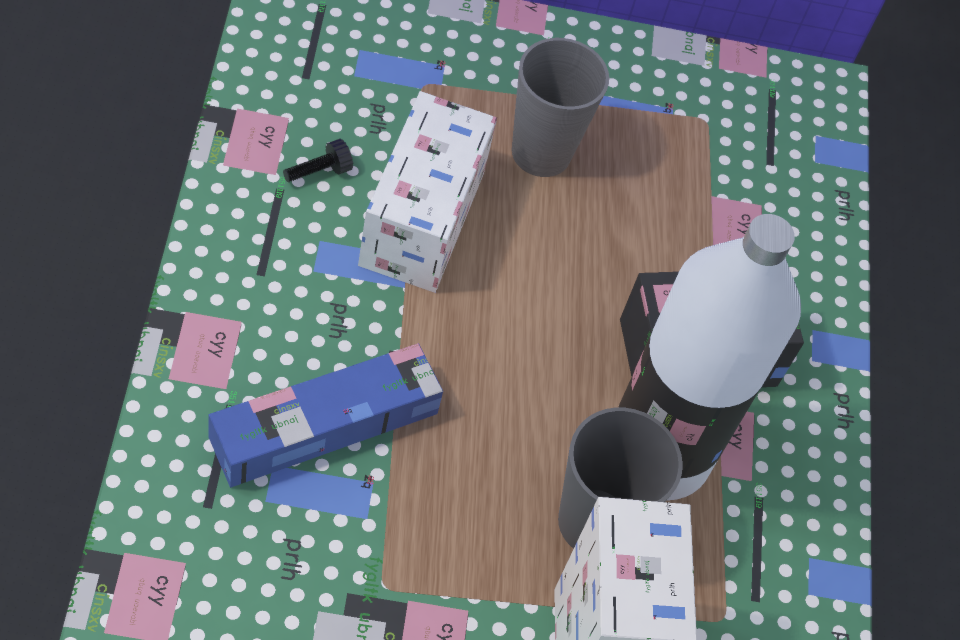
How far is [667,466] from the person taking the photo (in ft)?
4.01

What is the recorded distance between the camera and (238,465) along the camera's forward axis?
1.24 m

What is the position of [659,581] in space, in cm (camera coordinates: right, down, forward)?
(11.8, 17.2, 109.4)

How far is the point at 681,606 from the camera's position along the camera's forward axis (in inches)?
42.80

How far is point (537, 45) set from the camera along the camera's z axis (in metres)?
1.39

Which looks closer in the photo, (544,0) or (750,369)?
(750,369)

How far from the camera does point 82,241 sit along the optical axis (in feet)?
7.02

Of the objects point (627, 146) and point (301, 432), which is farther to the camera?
point (627, 146)

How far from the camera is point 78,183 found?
218.3 cm

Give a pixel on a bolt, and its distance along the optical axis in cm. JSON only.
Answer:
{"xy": [332, 159], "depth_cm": 141.6}

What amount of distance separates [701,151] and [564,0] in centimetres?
25.6

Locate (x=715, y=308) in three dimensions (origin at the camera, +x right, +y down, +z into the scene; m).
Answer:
(0.156, -0.008, 1.106)

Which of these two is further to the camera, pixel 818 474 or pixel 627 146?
pixel 627 146

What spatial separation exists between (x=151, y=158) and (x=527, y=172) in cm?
90.4

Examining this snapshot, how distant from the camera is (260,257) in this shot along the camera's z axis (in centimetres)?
137.6

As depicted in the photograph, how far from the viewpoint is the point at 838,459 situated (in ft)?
4.44

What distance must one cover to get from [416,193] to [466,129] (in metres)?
0.08

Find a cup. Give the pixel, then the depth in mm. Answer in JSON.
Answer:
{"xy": [561, 84], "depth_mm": 1438}

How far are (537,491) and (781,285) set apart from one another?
0.980ft
